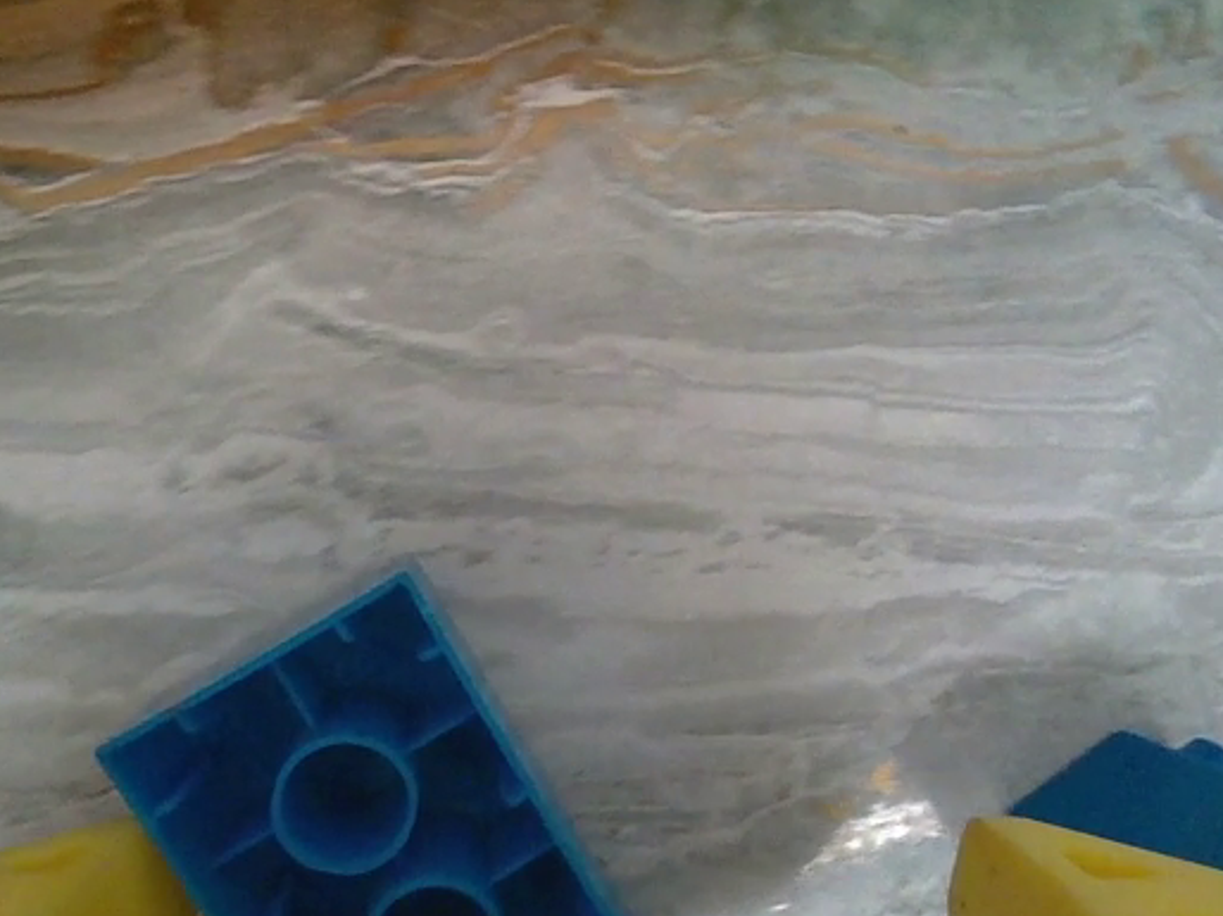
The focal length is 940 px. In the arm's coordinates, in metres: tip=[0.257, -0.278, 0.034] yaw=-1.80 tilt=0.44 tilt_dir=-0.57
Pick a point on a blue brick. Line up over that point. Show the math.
Blue brick: at (343, 802)
Spot straight below the gripper: (570, 866)
Gap right in the picture ~ -0.022 m
Gap up in the picture ~ 0.007 m
Picture right, in the arm's axes = (cos(yaw), sin(yaw)) = (cos(-1.80), sin(-1.80)) = (-0.227, -0.974)
Picture up, in the arm's axes = (-sin(yaw), cos(yaw)) = (0.974, -0.227)
Move = gap right * picture right + gap up * picture up = -0.022 * (-0.227, -0.974) + 0.007 * (0.974, -0.227) = (0.012, 0.020) m
Target = tip + move = (0.257, -0.278) + (0.012, 0.020) = (0.269, -0.258) m
Length of the move = sqrt(0.012**2 + 0.020**2) = 0.023 m
Already lined up (within 0.02 m)? 0.023 >= 0.02, so no
